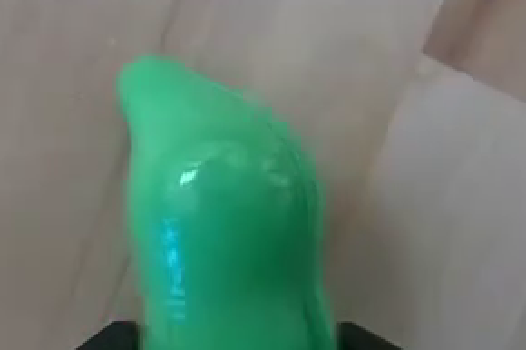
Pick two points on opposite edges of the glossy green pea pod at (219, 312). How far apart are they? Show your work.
True size ≈ 2.8 cm
Opposite edges: (144, 317), (327, 305)
Apparent size = √((327 - 144)² + (317 - 305)²) = 183 px
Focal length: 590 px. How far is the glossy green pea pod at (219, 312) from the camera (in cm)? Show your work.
Distance from the camera = focal length · true size / apparent size = 590 · 2.8 / 183 = 9.0 cm
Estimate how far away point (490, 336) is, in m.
0.119
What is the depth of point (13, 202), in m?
0.100
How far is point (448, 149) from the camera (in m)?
0.109
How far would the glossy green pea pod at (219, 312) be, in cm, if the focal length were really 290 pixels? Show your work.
Distance from the camera = focal length · true size / apparent size = 290 · 2.8 / 183 = 4.4 cm
